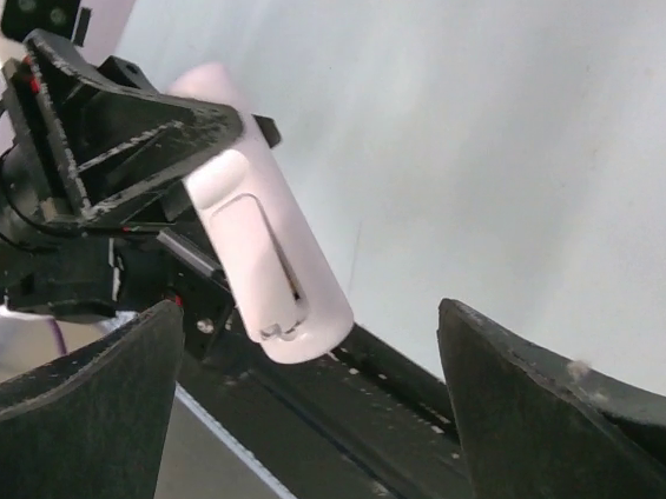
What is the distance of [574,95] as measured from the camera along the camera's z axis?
348 mm

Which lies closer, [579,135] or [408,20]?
[579,135]

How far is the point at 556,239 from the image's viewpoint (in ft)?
1.125

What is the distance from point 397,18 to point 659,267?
27.3cm

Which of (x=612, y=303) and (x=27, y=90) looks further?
(x=612, y=303)

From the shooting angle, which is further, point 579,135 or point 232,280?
point 579,135

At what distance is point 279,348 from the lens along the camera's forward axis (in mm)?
213

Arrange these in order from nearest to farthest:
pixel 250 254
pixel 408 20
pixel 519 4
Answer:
pixel 250 254 < pixel 519 4 < pixel 408 20

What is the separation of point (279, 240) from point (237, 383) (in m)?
0.278

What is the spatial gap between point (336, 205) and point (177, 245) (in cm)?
18.1

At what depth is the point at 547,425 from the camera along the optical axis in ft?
0.273

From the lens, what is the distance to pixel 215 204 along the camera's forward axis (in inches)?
8.73

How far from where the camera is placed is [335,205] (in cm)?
43.1

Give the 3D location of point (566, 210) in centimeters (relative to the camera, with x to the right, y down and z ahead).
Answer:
(15.4, -2.6, 34.2)

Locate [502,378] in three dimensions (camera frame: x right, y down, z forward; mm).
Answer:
(34, 26, 102)

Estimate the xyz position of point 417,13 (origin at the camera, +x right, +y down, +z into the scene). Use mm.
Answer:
(69, -192, 416)

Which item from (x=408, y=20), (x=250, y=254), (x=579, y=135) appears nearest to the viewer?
(x=250, y=254)

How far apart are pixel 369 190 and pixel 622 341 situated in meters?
0.208

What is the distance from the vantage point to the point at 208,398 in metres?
0.468

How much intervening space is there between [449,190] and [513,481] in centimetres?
30.4

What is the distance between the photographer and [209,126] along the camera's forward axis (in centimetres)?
21.2

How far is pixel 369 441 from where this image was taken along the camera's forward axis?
38.6 cm

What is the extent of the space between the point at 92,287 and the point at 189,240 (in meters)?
0.124
